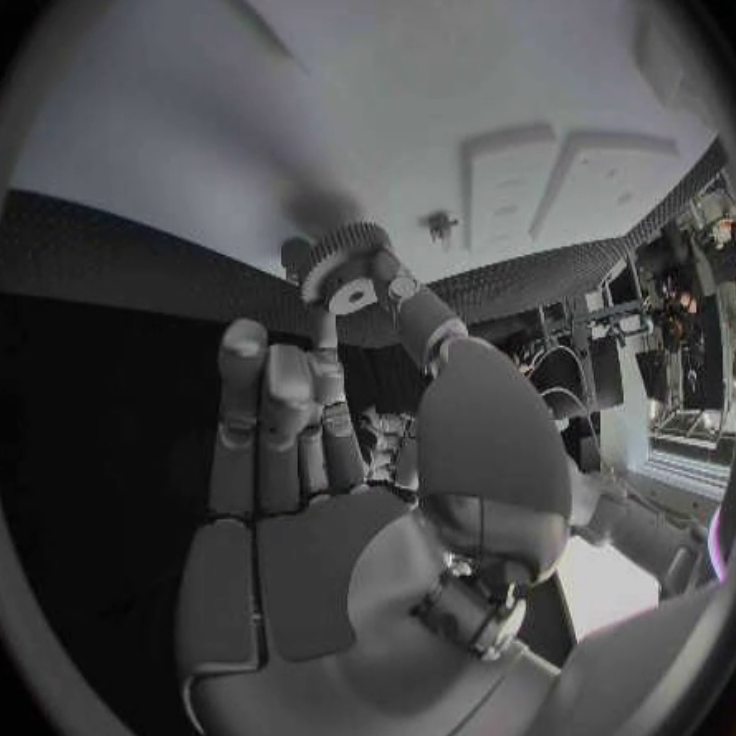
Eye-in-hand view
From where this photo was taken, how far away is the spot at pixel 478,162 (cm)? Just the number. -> 9.0
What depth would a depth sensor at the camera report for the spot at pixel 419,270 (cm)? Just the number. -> 22.8
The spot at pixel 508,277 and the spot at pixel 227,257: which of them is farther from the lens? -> spot at pixel 508,277
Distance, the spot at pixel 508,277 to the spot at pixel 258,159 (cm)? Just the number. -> 32.6
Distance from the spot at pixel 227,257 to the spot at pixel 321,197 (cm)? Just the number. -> 8.3
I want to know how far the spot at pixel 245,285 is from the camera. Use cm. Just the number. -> 18.6
